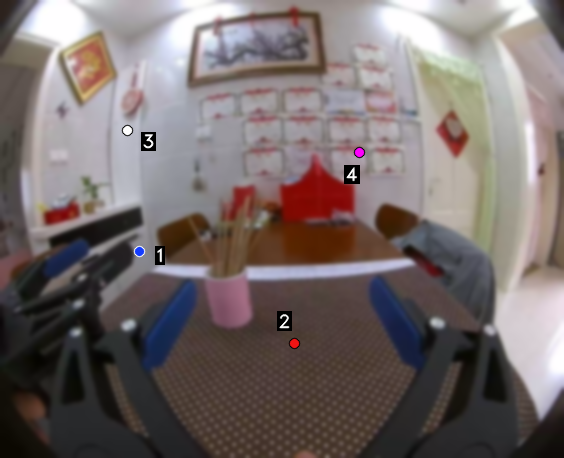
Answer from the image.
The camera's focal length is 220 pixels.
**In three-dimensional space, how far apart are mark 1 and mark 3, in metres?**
1.00 m

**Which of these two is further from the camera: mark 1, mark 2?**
mark 1

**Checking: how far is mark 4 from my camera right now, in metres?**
1.38 m

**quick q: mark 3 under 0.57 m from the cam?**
no

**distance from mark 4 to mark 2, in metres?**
1.34 m

